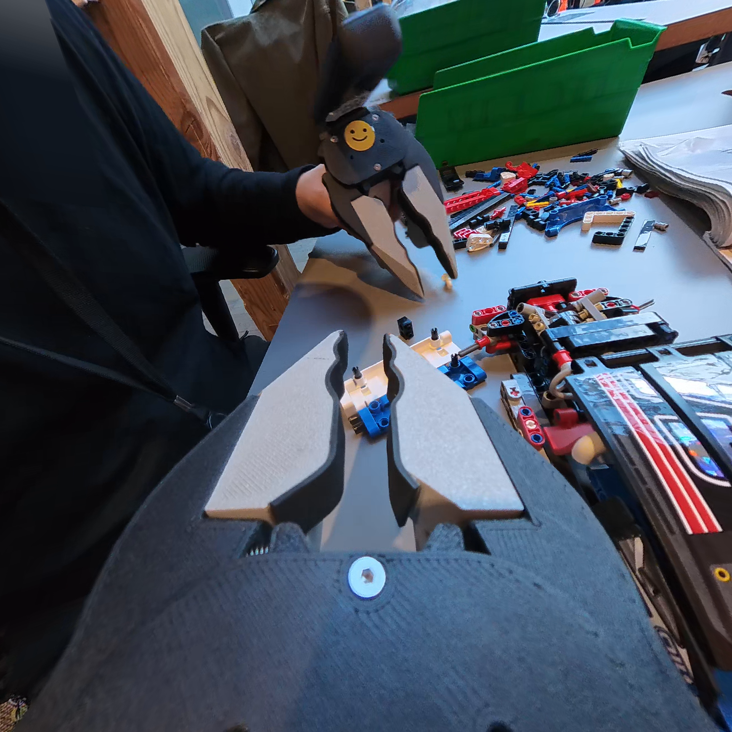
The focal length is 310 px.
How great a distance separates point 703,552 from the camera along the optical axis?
0.081m

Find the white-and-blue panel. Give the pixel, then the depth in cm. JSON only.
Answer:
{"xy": [368, 396], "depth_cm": 21.8}

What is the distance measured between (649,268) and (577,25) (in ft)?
3.282

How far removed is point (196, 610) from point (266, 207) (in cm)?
41.9

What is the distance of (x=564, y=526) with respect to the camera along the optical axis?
0.201ft

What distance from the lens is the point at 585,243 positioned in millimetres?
288

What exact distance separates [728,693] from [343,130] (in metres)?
0.350

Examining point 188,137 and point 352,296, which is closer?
point 352,296

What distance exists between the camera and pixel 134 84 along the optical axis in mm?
311

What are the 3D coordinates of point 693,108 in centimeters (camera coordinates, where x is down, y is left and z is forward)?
(-36.7, -46.6, 43.7)

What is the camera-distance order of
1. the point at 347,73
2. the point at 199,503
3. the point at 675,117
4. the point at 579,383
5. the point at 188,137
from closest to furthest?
the point at 199,503 < the point at 579,383 < the point at 347,73 < the point at 675,117 < the point at 188,137

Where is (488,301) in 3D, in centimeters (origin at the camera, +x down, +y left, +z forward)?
(-5.6, -10.7, 26.6)

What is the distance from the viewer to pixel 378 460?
0.627ft

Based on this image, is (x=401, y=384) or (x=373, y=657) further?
(x=401, y=384)

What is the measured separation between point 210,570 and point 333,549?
126 mm

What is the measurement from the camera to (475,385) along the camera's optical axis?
0.211 meters

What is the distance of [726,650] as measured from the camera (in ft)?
0.237

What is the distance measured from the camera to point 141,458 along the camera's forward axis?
259 mm
